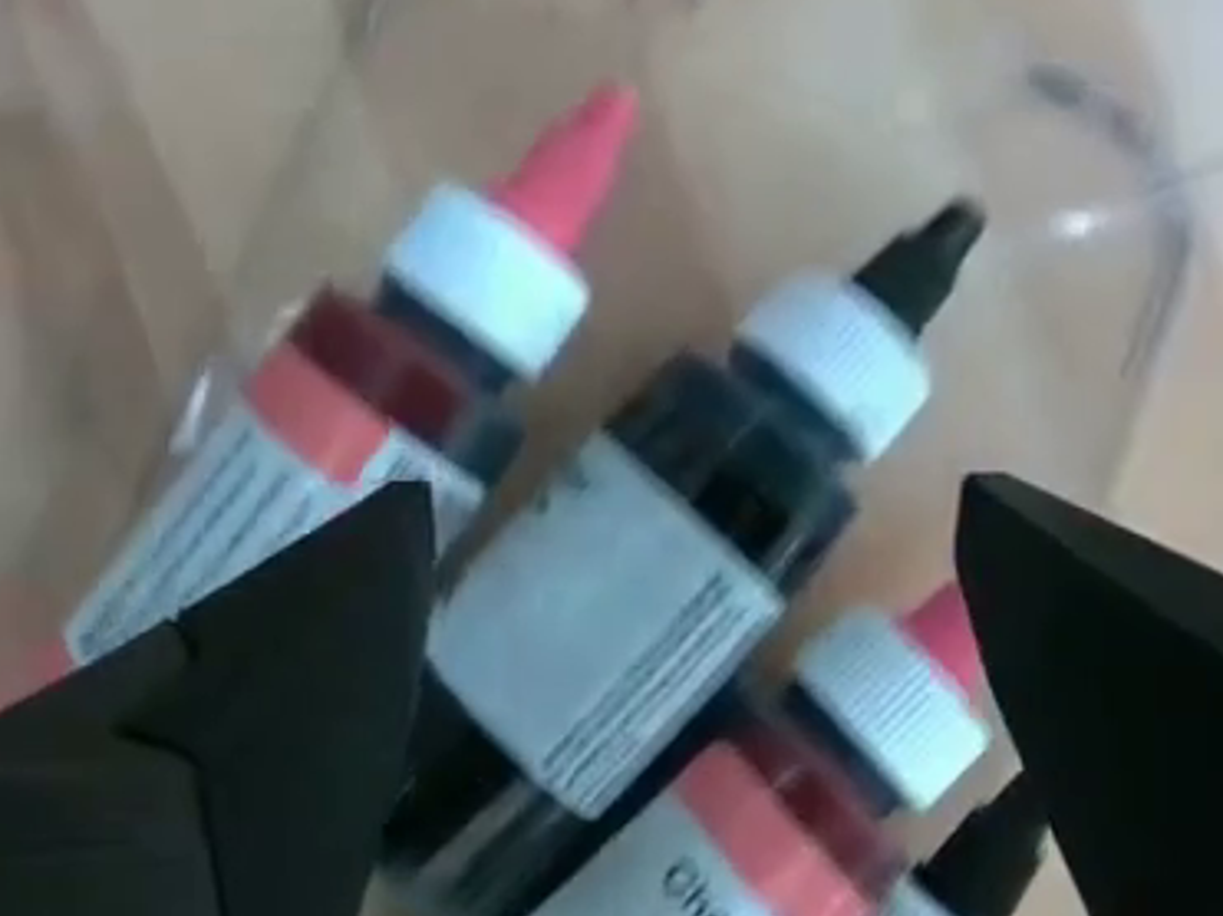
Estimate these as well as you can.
To reach the horizontal middle of the picture, the bottle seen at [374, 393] must slide right.
The move from the bottle seen at [374, 393] to the white cap seen at [489, 278] in camera left/right, up/down and forward/back is 1.3 cm to the right, 1.4 cm up and 0.5 cm forward.
